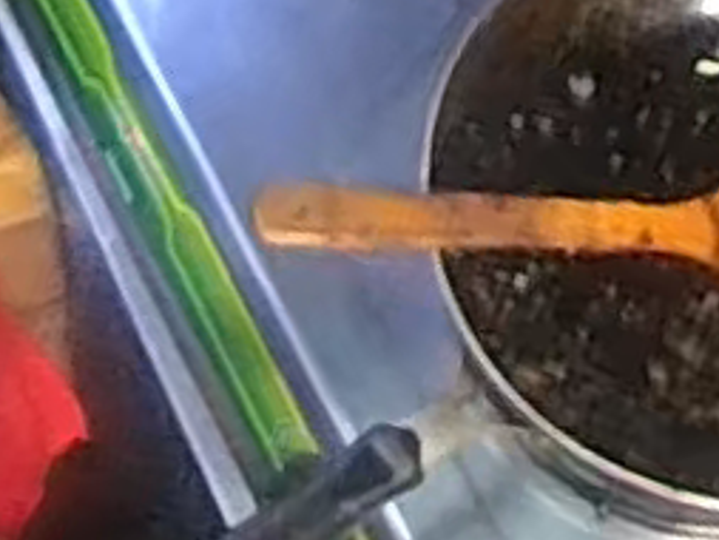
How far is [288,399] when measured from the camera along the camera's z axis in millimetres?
800

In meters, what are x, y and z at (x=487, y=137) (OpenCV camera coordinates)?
(0.059, -0.061, 0.786)

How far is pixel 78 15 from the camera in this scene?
893 millimetres

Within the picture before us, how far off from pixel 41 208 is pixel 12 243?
34 mm

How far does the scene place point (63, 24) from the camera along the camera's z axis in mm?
906

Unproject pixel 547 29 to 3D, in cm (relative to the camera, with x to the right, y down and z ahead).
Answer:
(8.7, -11.1, 78.6)

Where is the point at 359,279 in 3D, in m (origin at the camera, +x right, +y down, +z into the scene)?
(0.000, 0.005, 0.789)

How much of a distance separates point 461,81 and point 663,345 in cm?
15.0

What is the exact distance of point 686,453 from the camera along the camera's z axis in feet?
2.408

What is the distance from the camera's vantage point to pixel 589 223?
0.730 meters

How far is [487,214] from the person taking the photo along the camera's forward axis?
2.326 feet

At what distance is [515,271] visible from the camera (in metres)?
0.759

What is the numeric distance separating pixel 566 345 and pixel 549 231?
5.9 centimetres

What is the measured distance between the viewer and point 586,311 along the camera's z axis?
0.764 meters

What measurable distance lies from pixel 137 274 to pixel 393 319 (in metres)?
0.178

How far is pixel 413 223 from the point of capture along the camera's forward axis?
2.282ft

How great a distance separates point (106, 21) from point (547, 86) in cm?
23.2
